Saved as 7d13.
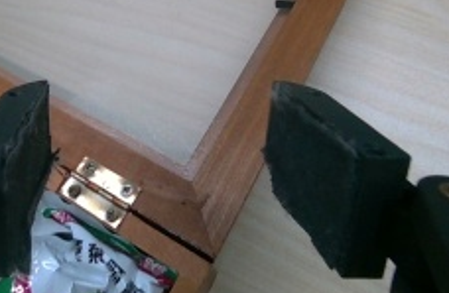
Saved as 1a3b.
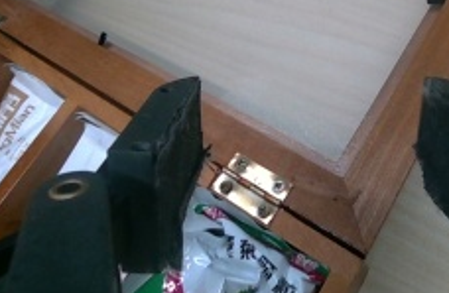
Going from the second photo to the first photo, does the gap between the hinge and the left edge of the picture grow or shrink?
shrink
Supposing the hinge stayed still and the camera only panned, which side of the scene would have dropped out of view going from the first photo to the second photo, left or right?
right
